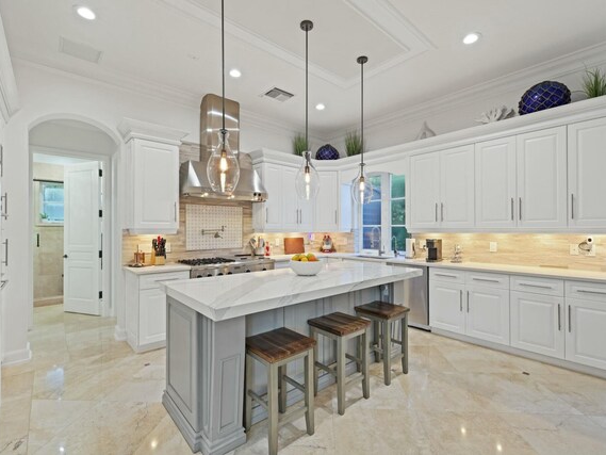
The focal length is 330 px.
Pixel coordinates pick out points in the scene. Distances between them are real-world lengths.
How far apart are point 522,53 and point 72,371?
5.52 metres

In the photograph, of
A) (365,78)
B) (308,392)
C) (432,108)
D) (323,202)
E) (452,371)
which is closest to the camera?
(308,392)

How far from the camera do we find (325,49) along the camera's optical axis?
332 cm

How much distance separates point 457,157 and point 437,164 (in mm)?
272

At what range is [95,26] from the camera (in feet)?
9.60

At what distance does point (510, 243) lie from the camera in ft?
13.1

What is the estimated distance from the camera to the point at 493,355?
3.49m

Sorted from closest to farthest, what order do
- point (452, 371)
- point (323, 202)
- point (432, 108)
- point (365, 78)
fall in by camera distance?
point (452, 371)
point (365, 78)
point (432, 108)
point (323, 202)

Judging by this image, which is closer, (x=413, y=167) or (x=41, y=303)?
(x=413, y=167)

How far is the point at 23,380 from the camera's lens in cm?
292

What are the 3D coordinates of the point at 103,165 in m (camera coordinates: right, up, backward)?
(-2.96, 0.92, -4.85)

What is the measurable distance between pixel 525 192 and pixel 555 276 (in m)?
0.95

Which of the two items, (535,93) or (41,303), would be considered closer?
(535,93)

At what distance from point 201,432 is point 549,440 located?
2227mm

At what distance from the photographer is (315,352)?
8.89ft

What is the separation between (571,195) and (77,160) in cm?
686

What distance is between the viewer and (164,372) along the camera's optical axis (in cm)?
309

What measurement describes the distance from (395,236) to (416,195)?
35.5 inches

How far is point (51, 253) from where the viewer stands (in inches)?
236

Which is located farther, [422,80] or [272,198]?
[272,198]

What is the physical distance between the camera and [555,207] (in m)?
3.35

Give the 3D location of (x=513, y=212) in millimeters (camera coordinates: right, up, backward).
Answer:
(2349, 166, -3643)

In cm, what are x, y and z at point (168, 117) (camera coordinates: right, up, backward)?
(-178, 146, -434)
